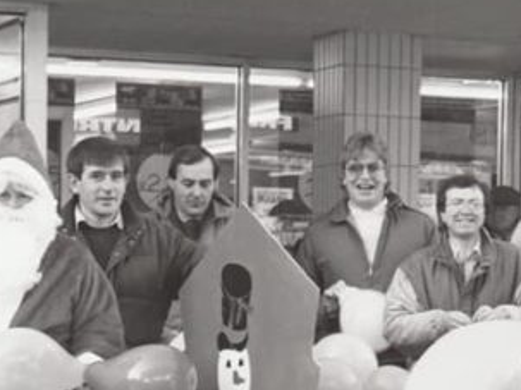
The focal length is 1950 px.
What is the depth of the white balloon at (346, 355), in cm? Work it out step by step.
Edge pixels: (317, 342), (377, 368)
Real size ~ 24.1 cm
Apparent size = sqrt((377 - 317)**2 + (368 - 342)**2) = 65 px
Distance = focal length * real size / apparent size = 1950 * 24.1 / 65 = 723.0 cm
